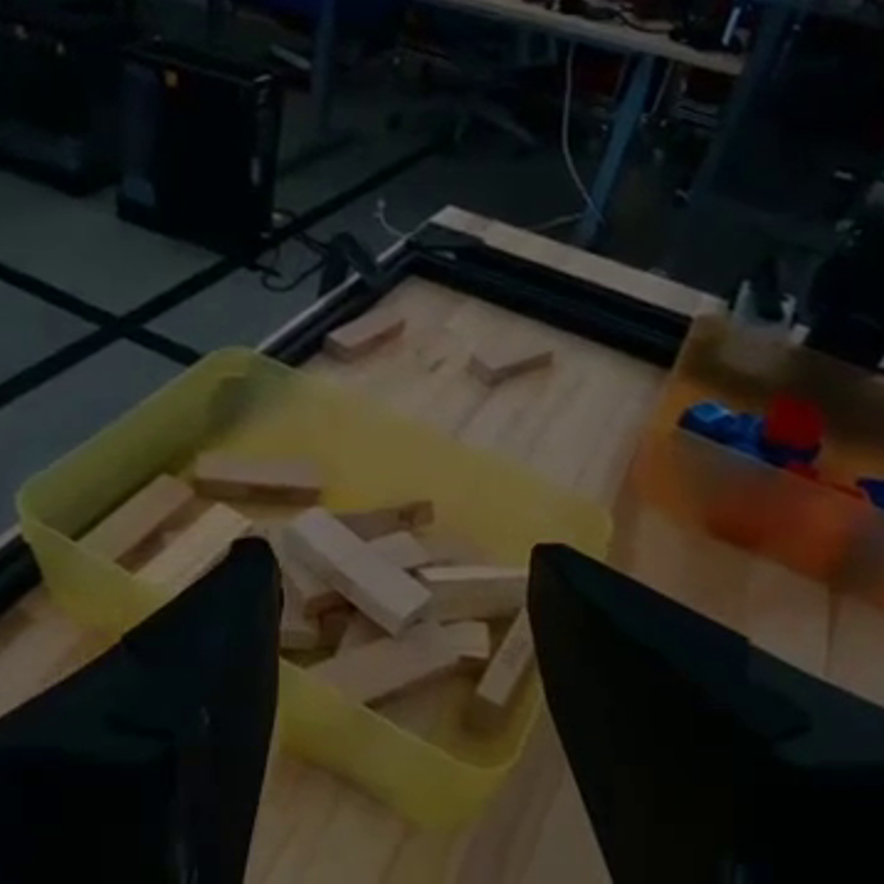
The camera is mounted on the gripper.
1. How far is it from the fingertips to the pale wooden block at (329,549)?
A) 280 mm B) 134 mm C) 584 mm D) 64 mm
A)
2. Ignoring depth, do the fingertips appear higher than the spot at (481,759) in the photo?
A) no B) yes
B)
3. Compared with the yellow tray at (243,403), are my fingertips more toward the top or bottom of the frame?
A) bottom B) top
A)
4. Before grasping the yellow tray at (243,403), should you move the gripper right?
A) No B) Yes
A)
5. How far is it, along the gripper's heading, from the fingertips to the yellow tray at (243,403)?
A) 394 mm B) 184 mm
A)
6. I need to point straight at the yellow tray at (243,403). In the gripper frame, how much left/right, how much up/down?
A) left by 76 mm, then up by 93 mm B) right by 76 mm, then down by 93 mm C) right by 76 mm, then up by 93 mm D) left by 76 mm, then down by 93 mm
D)
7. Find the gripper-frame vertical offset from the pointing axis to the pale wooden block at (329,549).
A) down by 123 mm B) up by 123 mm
A)
